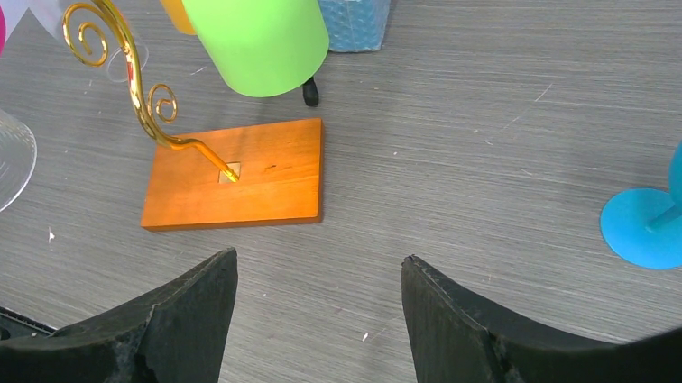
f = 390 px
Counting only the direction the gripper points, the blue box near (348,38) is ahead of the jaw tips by 0.38 m.
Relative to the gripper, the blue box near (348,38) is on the right.
